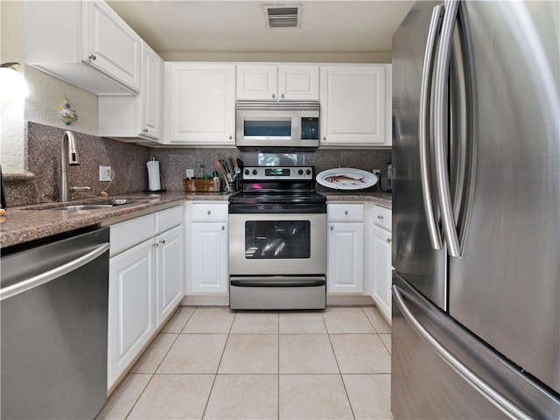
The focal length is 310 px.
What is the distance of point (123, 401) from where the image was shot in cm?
139

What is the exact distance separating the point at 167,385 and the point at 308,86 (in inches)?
94.0

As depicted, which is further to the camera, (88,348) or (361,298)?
(361,298)

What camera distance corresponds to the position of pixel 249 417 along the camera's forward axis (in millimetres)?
1301

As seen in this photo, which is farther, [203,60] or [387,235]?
[203,60]

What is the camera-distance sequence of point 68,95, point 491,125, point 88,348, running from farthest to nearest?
point 68,95 > point 88,348 > point 491,125

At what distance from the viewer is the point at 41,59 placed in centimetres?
160

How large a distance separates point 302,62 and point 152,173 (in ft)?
5.69

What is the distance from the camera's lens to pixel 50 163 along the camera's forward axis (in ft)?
5.67

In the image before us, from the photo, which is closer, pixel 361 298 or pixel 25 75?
pixel 25 75

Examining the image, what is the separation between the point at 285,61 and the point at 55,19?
6.26 feet

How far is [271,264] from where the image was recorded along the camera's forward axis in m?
2.37

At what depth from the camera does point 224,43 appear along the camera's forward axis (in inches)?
109

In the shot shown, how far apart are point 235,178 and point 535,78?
8.43ft

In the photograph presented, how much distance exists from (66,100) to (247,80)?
4.42 ft

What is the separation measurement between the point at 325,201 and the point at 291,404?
1.43 m

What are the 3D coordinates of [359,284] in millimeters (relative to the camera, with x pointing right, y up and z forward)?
(632, -597, 2445)

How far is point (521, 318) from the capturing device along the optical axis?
0.57 metres

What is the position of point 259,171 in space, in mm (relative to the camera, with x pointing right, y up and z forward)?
(-191, 363, 2854)

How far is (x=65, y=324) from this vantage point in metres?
0.95

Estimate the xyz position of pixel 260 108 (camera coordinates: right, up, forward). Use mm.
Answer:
(-169, 869, 2635)

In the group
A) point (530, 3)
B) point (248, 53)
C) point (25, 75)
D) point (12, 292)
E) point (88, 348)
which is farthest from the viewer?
point (248, 53)

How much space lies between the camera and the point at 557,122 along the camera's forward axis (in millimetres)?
493
